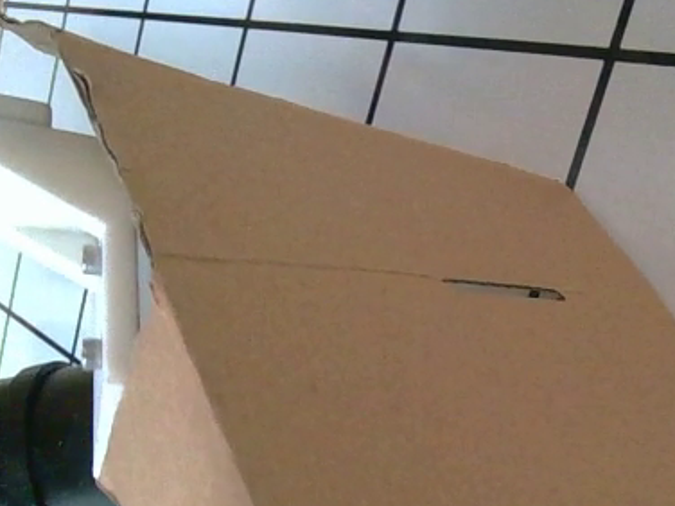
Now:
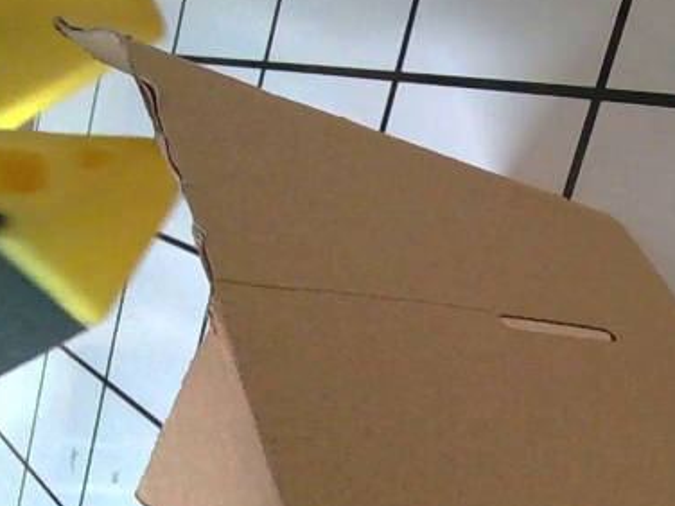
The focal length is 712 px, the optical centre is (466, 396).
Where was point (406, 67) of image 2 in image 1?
[403, 26]
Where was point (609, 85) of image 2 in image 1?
[623, 44]
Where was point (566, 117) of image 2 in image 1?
[578, 79]
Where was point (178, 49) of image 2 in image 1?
[150, 6]
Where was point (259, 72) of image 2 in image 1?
[241, 31]
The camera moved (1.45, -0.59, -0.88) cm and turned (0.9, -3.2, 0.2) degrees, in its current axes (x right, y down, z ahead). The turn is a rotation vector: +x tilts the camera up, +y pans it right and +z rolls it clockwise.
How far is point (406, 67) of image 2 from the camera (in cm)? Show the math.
Same point in image 1: (403, 26)
Lens distortion: small
Without the rotation = (403, 26) rotated by (-0.9, 3.2, -0.2) degrees = (442, 41)
Parallax in x = 442 - 406 = 36 px
Pixels from centre = 442 - 466 = -24 px
Depth = (focal length * move right - pixels from centre * move ahead) / parallax = (712 * 1.45 - (-24) * (-0.88)) / 36 = (1032.4 - 21.12) / 36 = 1011.28 / 36 = 28.1 cm
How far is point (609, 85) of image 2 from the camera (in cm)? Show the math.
Same point in image 1: (623, 44)
Lens distortion: small
Without the rotation = (623, 44) rotated by (-0.9, 3.2, -0.2) degrees = (663, 52)
Parallax in x = 663 - 609 = 54 px
Pixels from centre = 663 - 466 = 197 px
Depth = (focal length * move right - pixels from centre * move ahead) / parallax = (712 * 1.45 - 197 * (-0.88)) / 54 = (1032.4 - (-173.36)) / 54 = 1205.76 / 54 = 22.3 cm
